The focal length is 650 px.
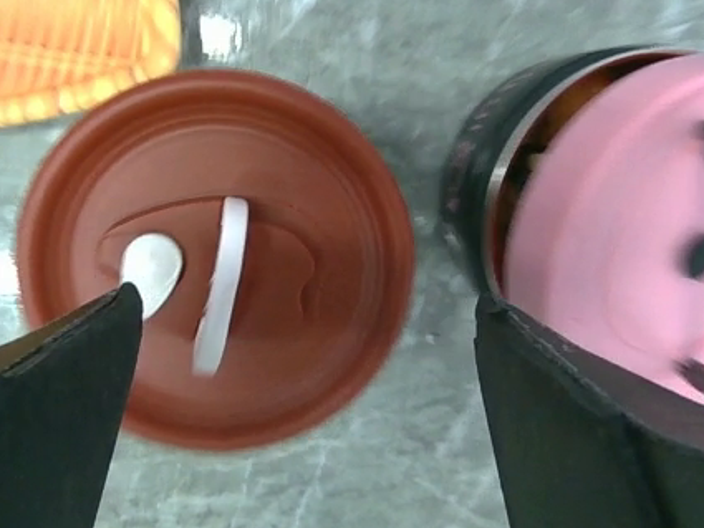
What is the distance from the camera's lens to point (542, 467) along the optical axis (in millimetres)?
105

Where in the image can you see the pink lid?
(666, 225)

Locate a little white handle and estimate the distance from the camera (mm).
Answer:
(219,283), 170 mm

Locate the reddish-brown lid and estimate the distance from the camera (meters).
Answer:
(302,176), 0.185 meters

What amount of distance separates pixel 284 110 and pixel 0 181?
0.144 metres

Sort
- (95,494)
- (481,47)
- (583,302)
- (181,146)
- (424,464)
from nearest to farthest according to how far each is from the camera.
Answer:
(95,494), (181,146), (583,302), (481,47), (424,464)

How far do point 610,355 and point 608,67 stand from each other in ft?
0.308

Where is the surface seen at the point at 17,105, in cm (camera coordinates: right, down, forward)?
(-11.8, -5.6, 22.0)

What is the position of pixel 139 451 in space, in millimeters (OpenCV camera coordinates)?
(-95, 84, 291)

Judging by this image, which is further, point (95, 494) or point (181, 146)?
point (181, 146)

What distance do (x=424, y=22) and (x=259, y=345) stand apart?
15.0 centimetres

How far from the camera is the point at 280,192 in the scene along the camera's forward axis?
18.5 cm

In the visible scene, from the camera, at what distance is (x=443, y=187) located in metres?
0.272

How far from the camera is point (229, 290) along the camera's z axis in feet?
0.560

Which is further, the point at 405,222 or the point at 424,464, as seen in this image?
the point at 424,464

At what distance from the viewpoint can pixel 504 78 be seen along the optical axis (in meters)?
0.270

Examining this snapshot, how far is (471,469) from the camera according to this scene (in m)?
0.317

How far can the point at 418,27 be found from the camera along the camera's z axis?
260mm

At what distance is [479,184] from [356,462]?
0.152m

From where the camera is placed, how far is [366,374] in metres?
0.205
